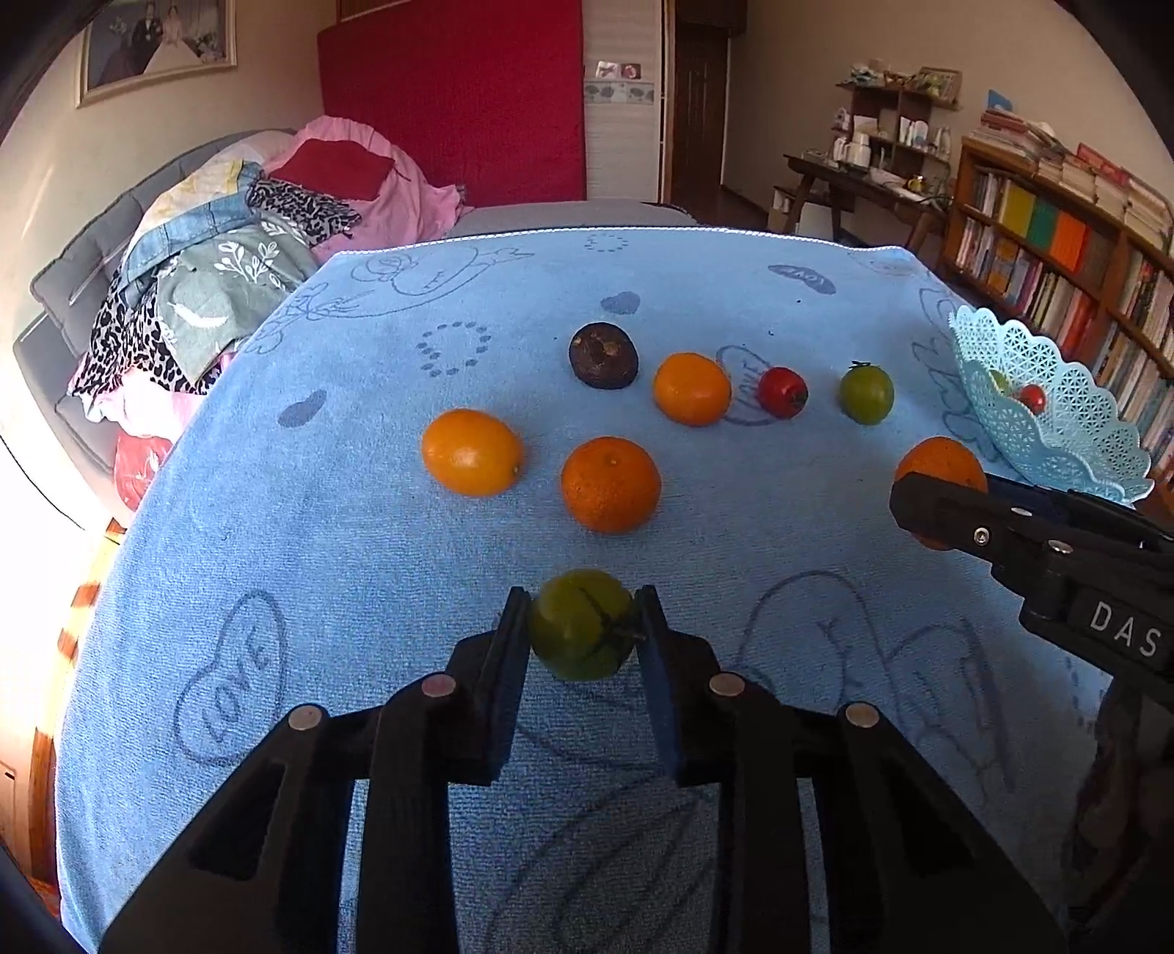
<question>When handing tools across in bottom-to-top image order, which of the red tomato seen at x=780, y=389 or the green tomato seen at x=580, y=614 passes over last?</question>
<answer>the red tomato</answer>
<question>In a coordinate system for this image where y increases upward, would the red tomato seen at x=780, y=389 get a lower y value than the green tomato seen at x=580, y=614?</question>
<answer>no</answer>
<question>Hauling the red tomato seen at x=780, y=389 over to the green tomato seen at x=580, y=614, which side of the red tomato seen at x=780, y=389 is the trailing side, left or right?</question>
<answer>right</answer>
